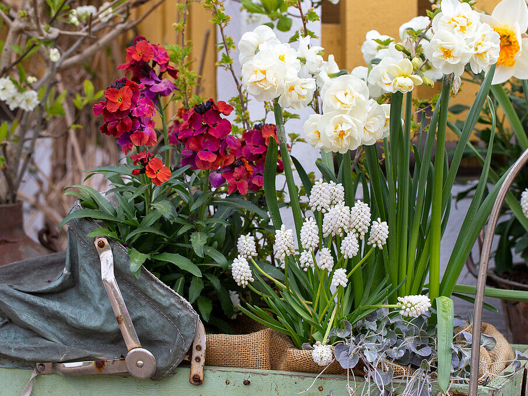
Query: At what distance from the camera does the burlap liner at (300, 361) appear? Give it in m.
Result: 0.849m
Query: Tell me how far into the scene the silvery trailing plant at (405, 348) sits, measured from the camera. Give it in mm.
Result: 837mm
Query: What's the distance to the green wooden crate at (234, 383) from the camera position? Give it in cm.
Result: 85.3cm
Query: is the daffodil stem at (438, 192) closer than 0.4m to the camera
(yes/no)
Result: No
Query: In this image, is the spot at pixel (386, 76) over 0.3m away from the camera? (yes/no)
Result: Yes
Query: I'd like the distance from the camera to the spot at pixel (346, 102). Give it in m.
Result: 0.773m
